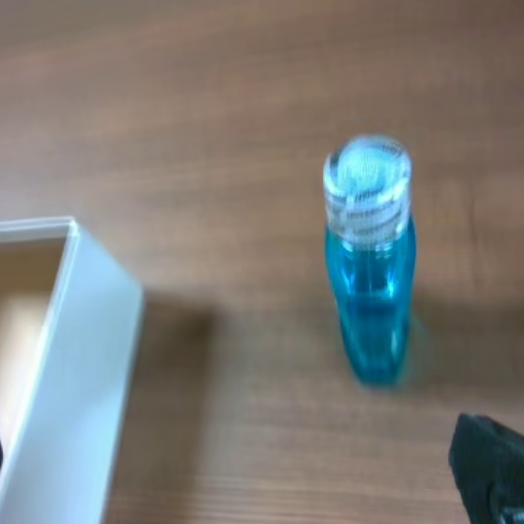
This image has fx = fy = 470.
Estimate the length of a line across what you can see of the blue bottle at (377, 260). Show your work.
Real size: about 3.6 cm
Endpoints: (326, 262), (413, 259)
Size in the image = sqrt((413 - 326)^2 + (262 - 259)^2) = 87 px
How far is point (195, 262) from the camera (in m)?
0.382
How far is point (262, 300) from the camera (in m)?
0.350
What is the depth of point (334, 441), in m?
0.291
